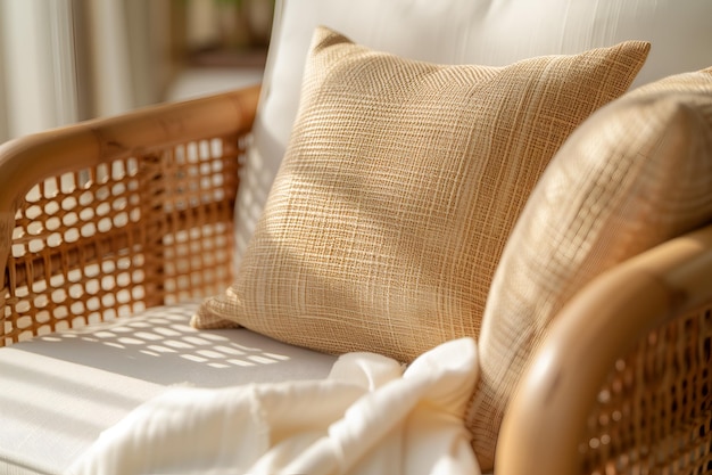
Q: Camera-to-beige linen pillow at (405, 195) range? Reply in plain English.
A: 1.57 m.
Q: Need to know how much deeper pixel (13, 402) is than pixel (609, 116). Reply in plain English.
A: by 0.22 m
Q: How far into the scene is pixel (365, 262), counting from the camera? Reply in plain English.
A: The camera is 1.57 m from pixel (365, 262).
